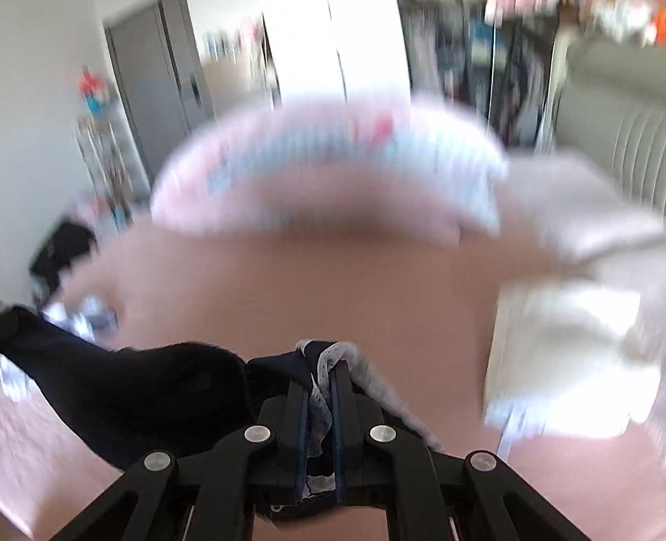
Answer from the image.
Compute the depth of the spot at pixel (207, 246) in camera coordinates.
88.1 cm
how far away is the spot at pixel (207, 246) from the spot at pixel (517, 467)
88.1 cm
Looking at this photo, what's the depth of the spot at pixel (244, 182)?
79.7 cm
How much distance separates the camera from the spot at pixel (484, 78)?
156.7 cm
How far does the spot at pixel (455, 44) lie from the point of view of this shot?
147.6 cm
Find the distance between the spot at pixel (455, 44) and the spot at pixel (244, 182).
159.4 cm
